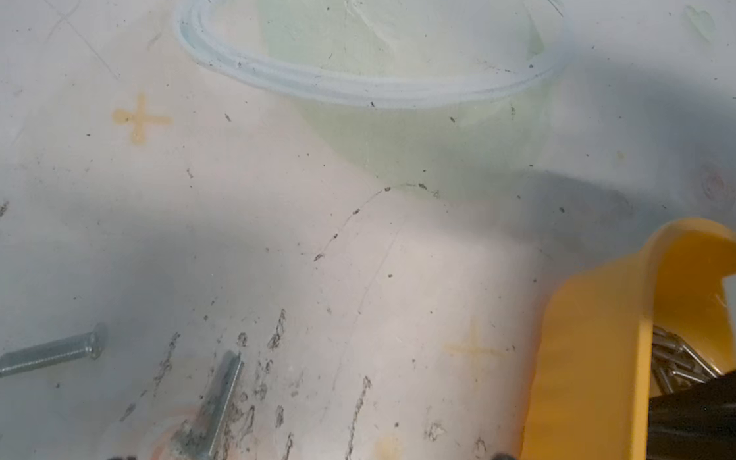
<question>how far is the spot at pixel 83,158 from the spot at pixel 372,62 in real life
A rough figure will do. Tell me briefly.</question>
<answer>It comes to 6 inches.</answer>
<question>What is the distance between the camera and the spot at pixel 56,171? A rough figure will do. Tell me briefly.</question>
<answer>It's roughly 6 inches from the lens.</answer>
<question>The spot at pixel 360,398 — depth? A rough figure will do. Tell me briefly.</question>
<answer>Maybe 8 inches.</answer>
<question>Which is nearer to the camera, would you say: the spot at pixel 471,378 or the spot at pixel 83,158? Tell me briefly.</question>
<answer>The spot at pixel 83,158.</answer>
